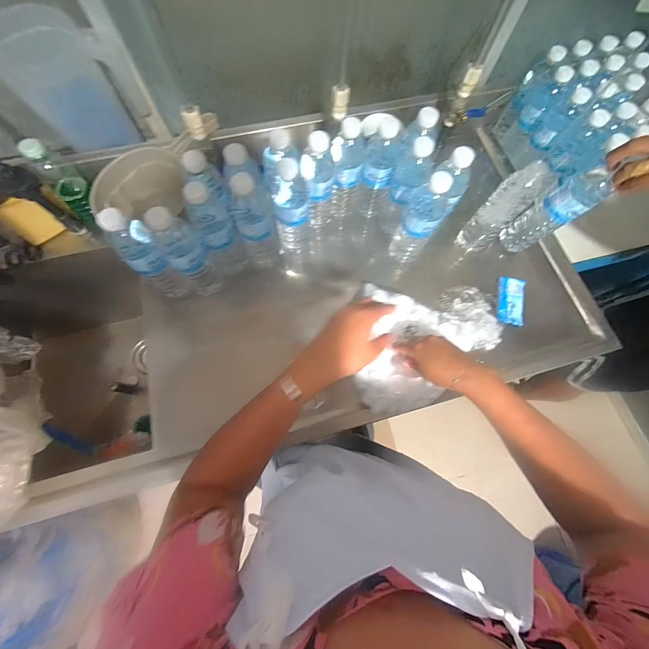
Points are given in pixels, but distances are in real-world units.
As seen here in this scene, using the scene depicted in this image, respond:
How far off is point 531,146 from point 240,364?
2.656ft

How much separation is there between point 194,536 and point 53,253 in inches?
26.08

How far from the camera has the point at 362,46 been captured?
0.580 m

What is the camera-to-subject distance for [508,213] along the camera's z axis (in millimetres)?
514

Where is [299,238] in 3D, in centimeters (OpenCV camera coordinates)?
(-5.5, -18.6, 60.9)

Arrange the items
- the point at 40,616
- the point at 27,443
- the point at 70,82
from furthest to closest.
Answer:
1. the point at 40,616
2. the point at 70,82
3. the point at 27,443

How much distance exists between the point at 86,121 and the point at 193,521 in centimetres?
70.4

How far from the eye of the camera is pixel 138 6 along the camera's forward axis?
442 mm

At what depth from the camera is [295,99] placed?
0.615 meters

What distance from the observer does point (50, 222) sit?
62.2cm

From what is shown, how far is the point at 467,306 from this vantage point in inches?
22.40

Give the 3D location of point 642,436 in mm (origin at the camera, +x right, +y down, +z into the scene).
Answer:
(1367, 482, 1205)

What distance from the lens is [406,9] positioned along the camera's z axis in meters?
0.550

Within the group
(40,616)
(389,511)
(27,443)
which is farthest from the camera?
(40,616)

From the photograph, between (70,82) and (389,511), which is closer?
(389,511)

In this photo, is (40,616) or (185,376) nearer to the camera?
(185,376)

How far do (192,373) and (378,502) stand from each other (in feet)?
1.340

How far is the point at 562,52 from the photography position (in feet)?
1.882

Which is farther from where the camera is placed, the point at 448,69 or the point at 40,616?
the point at 40,616

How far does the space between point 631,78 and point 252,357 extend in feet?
3.147

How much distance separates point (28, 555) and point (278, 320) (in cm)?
84.7

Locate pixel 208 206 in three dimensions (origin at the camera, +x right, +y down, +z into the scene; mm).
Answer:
(-180, -182, 433)

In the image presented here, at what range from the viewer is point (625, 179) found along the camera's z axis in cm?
41.4
